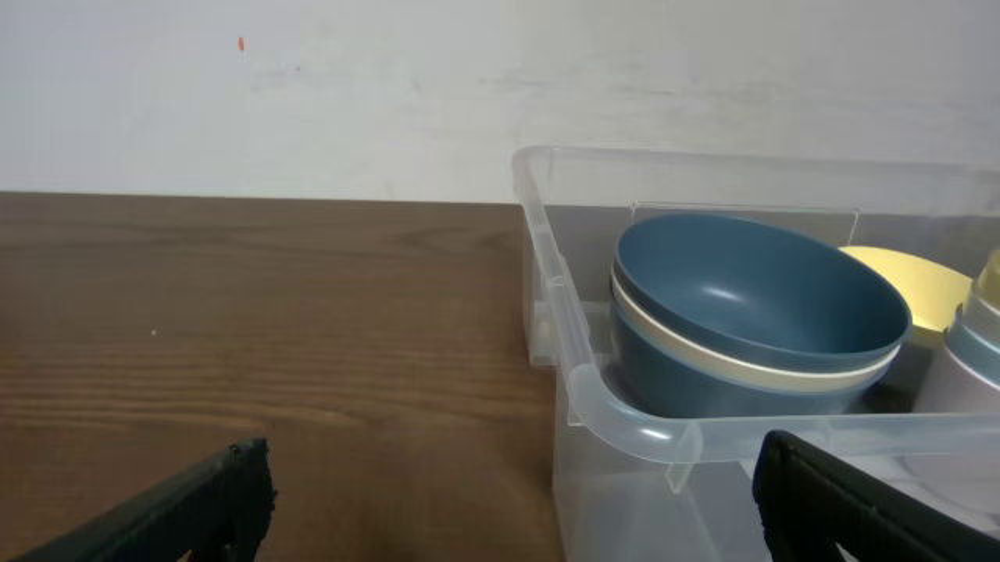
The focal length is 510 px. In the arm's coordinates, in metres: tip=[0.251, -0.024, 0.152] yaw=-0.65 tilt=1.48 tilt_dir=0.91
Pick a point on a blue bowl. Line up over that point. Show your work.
Blue bowl: pixel (758, 291)
Spot straight below the gripper: below the picture
Gap right in the picture ≈ 0.196 m
Gap up in the picture ≈ 0.248 m
Picture right, in the arm's axes = (cos(yaw), sin(yaw)) = (cos(-0.65), sin(-0.65)) = (0.796, -0.605)
Picture up, in the arm's axes = (-sin(yaw), cos(yaw)) = (0.605, 0.796)
Move = gap right × picture right + gap up × picture up = 0.196 × (0.796, -0.605) + 0.248 × (0.605, 0.796) = (0.306, 0.079) m
Goal = tip + move = (0.251, -0.024) + (0.306, 0.079) = (0.557, 0.055) m
Length of the move = √(0.306² + 0.079²) = 0.316 m
Lined up already (within 0.02 m)? 0.316 ≥ 0.02, so no
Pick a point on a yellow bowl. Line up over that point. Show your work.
Yellow bowl: pixel (932, 286)
Spot straight below the gripper: below the picture
Gap right in the picture ≈ 0.334 m
Gap up in the picture ≈ 0.260 m
Picture right, in the arm's axes = (cos(yaw), sin(yaw)) = (cos(-0.65), sin(-0.65)) = (0.796, -0.605)
Picture up, in the arm's axes = (-sin(yaw), cos(yaw)) = (0.605, 0.796)
Move = gap right × picture right + gap up × picture up = 0.334 × (0.796, -0.605) + 0.260 × (0.605, 0.796) = (0.423, 0.005) m
Goal = tip + move = (0.251, -0.024) + (0.423, 0.005) = (0.674, -0.019) m
Length of the move = √(0.423² + 0.005²) = 0.423 m
Lined up already (within 0.02 m)? 0.423 ≥ 0.02, so no
